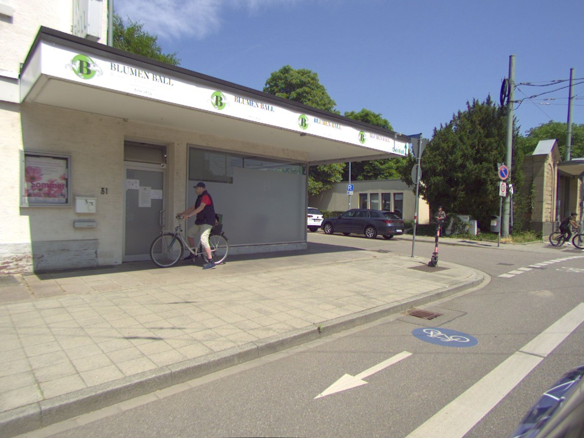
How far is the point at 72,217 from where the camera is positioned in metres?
6.88

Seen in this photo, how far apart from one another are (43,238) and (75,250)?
0.60m

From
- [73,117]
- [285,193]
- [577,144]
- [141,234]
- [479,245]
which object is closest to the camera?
[73,117]

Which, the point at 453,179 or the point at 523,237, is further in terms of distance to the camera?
the point at 453,179

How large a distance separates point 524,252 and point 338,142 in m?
8.59

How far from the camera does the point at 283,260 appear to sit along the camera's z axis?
9232mm

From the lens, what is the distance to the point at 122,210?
776 centimetres

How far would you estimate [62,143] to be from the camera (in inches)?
264

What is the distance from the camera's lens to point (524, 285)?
8.01 meters

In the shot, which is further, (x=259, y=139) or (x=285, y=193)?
(x=285, y=193)

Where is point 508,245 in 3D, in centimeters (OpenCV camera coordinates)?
(931, 110, 1643)

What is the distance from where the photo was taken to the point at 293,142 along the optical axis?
10.2 meters

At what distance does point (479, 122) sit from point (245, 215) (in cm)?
1533

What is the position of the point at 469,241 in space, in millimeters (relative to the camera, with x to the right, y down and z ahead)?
(8160, 1015, 17489)

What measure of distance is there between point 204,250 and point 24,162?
375 centimetres

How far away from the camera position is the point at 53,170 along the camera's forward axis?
6621mm

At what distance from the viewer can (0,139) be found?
6.00 m

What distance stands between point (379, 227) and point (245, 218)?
9625 mm

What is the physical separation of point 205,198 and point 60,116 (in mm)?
3174

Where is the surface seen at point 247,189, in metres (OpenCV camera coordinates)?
(-1.24, -0.78, 9.95)

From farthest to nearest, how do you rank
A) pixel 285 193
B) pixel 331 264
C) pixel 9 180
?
pixel 285 193 → pixel 331 264 → pixel 9 180

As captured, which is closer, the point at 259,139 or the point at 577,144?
the point at 259,139

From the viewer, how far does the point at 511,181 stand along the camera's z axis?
60.2 ft
